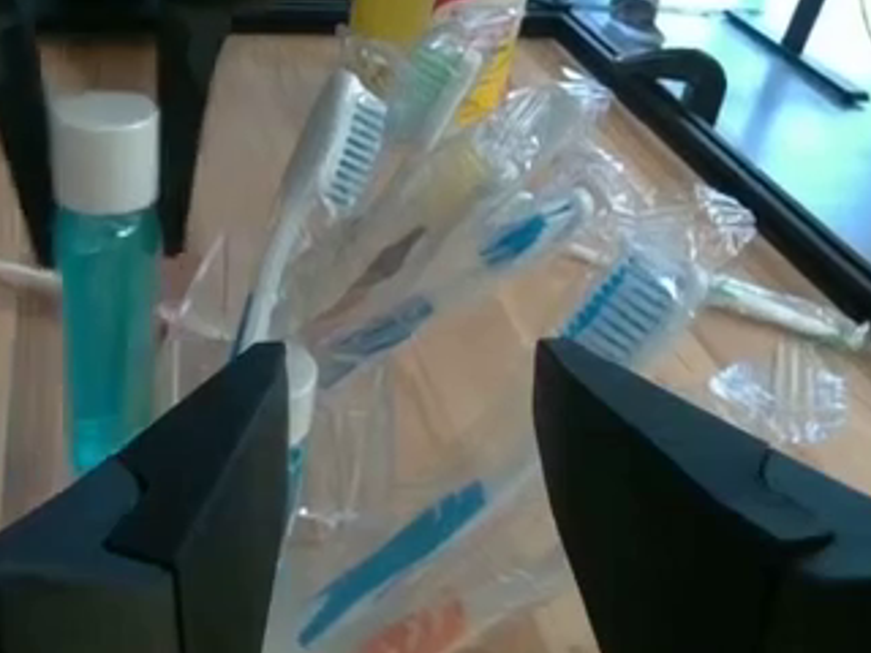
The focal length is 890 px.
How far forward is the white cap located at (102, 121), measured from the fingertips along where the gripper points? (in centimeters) 8.1
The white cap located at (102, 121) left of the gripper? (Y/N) Y
